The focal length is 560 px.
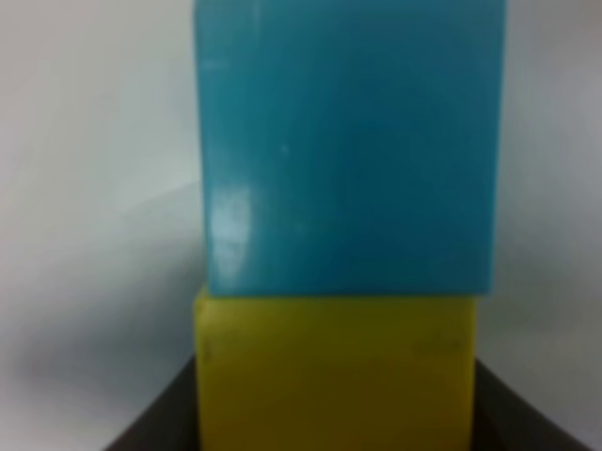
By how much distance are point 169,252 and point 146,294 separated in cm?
1.1

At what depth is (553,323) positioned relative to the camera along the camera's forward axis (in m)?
0.12

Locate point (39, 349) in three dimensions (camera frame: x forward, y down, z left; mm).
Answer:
(125, 26, 57)

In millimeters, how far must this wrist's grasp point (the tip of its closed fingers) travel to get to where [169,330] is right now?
34

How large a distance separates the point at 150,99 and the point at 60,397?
0.194 ft

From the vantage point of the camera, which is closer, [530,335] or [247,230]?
[247,230]

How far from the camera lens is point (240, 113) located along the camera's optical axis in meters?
0.09

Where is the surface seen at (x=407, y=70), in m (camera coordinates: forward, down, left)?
(0.084, -0.023, -0.016)

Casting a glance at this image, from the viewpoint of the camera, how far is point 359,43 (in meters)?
0.08

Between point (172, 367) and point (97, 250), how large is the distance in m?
0.03

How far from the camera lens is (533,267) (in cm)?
12.0

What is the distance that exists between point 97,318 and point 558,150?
10.3cm

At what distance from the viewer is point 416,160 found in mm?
87

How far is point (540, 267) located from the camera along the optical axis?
120 mm

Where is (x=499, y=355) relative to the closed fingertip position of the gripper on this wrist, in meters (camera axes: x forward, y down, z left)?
(0.004, -0.003, -0.039)

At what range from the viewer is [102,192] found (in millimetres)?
119

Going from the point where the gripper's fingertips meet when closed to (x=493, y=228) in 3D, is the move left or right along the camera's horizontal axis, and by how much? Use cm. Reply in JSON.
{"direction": "right", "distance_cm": 3.3}

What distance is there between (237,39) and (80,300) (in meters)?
0.07

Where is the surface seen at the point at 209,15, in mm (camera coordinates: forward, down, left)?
(83, -31, 13)

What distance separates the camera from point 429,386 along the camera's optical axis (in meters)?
0.09

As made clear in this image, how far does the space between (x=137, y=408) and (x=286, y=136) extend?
0.246ft

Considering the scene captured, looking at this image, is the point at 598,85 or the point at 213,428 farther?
the point at 598,85

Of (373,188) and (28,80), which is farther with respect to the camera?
(28,80)

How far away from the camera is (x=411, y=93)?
8.4 cm
